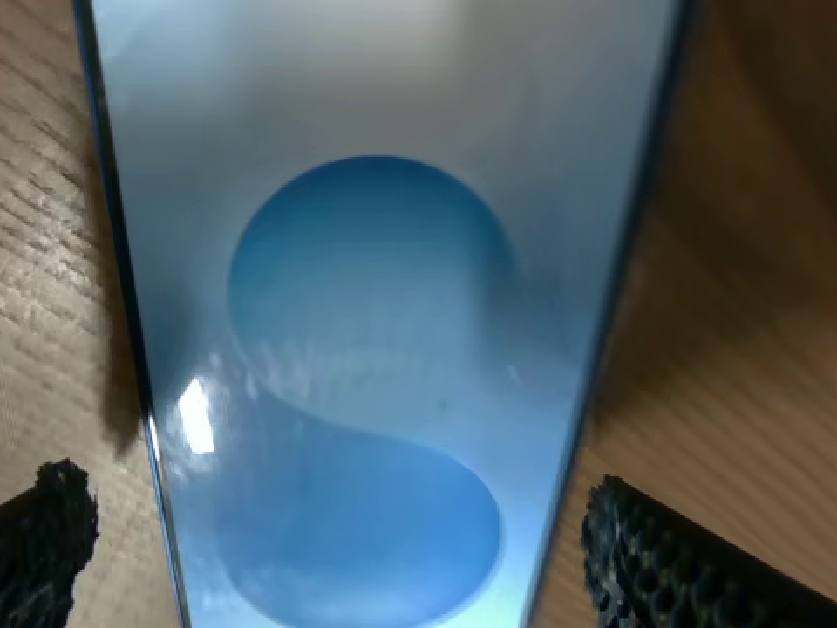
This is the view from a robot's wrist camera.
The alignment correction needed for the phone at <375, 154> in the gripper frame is 6 millimeters to the right and 57 millimeters up.
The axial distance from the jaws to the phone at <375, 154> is 15 millimeters.
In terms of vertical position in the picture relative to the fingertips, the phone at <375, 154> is further up.
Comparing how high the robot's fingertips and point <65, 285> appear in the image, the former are lower.
